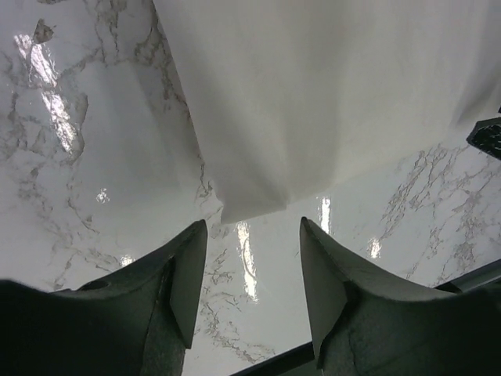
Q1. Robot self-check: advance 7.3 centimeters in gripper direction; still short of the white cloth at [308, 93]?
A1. no

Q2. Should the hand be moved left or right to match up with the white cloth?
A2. right

